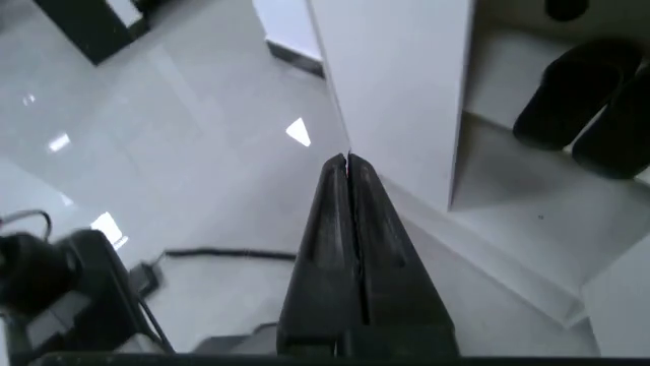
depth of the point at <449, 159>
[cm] It's about 60.8 cm away.
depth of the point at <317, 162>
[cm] It's about 108.9 cm away.
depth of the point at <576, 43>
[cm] It's about 55.6 cm away.
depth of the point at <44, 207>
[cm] It's about 134.6 cm away.
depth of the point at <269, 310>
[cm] It's about 92.6 cm away.
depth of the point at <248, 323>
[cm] It's about 91.7 cm away.
